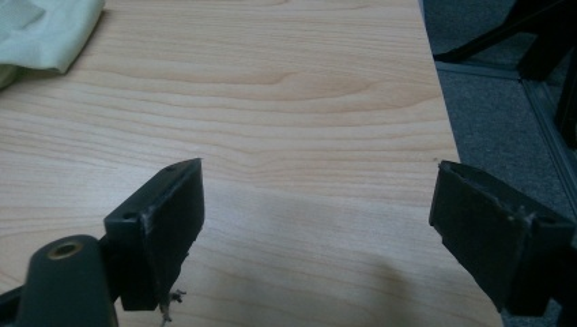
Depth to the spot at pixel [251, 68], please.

0.191 metres from the camera.

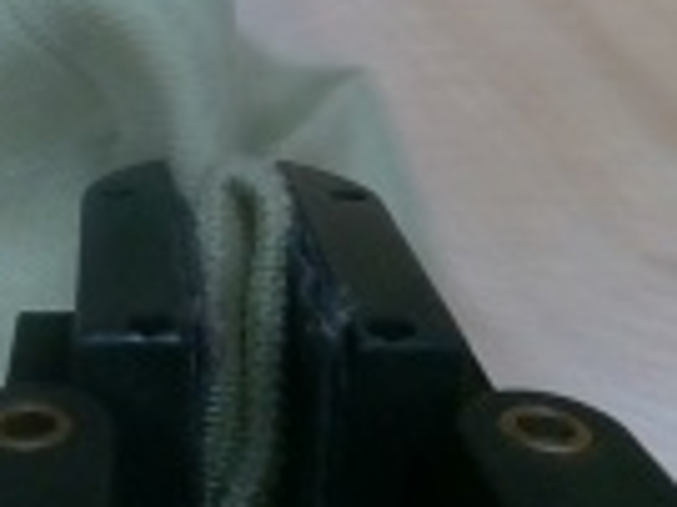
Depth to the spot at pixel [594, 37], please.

0.152 metres from the camera.

